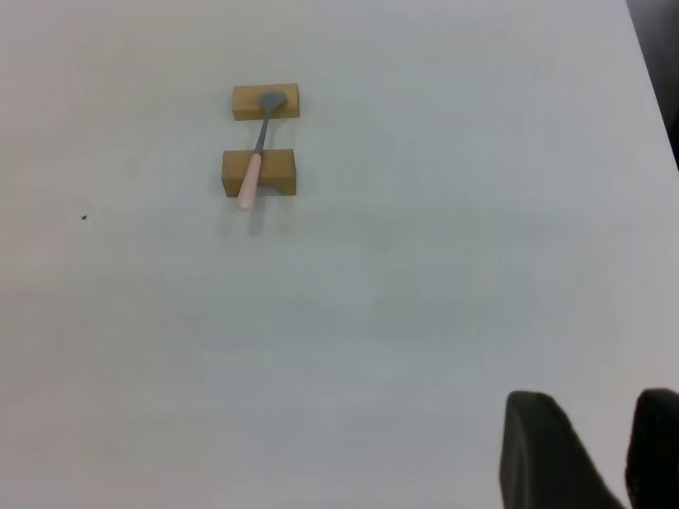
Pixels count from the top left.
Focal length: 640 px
(1) Quick one: depth of the pink spoon at (256, 163)?
Solution: Measured from the camera, the pink spoon at (256, 163) is 54.4 centimeters away.
(2) Quick one: depth of the spot at (329, 34)?
Solution: Measured from the camera, the spot at (329, 34) is 66.2 centimeters away.
(3) Quick one: depth of the spot at (460, 317)?
Solution: Measured from the camera, the spot at (460, 317) is 50.7 centimeters away.
(4) Quick one: depth of the spot at (351, 383)?
Solution: Measured from the camera, the spot at (351, 383) is 48.2 centimeters away.
(5) Quick one: depth of the spot at (244, 127)?
Solution: Measured from the camera, the spot at (244, 127) is 60.4 centimeters away.
(6) Quick one: depth of the spot at (291, 188)?
Solution: Measured from the camera, the spot at (291, 188) is 56.1 centimeters away.
